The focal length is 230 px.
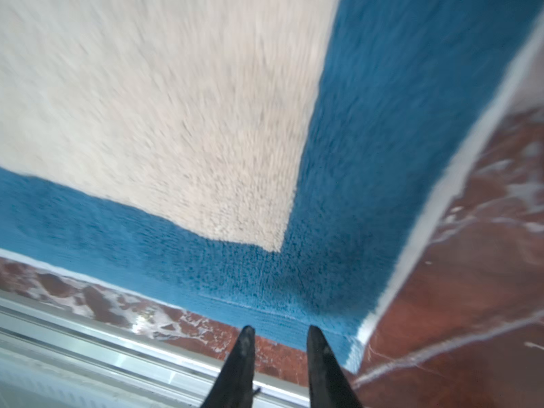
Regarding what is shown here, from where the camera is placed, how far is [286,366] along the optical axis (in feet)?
0.48

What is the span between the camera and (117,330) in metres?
0.17

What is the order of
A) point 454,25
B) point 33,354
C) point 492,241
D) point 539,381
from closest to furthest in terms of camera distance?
point 454,25 < point 492,241 < point 539,381 < point 33,354

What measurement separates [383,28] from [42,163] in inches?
5.80

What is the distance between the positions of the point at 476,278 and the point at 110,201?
169 millimetres

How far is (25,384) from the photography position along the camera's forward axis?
0.23 m

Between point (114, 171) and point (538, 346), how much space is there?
20.9cm

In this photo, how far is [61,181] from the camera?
11.1 centimetres

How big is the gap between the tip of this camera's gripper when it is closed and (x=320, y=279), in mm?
32

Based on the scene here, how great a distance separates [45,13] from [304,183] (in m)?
0.11

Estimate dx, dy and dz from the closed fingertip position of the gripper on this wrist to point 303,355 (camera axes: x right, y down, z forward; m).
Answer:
(0.017, 0.034, 0.044)

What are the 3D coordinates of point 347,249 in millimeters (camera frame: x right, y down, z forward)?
(34, 19, 101)

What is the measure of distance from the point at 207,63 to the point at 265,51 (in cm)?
2.0

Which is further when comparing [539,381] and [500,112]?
[539,381]

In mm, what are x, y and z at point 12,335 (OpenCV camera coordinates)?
(-215, 102, 196)

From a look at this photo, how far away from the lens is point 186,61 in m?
0.08

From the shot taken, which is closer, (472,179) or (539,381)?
(472,179)

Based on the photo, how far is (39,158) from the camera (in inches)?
4.24

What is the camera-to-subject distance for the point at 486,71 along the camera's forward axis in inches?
2.68

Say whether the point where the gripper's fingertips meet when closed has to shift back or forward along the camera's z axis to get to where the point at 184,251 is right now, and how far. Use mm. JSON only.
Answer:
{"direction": "forward", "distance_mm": 25}

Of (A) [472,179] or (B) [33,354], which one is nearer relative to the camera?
(A) [472,179]

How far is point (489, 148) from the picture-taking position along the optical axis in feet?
0.25

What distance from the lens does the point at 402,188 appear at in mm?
86

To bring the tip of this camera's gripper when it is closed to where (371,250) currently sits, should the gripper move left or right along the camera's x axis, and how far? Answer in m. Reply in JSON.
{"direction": "right", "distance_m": 0.042}

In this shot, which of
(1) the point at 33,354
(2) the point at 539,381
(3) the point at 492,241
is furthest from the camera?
(1) the point at 33,354

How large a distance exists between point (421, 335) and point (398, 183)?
81 mm

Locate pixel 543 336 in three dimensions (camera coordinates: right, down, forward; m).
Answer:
(0.125, 0.057, 0.101)
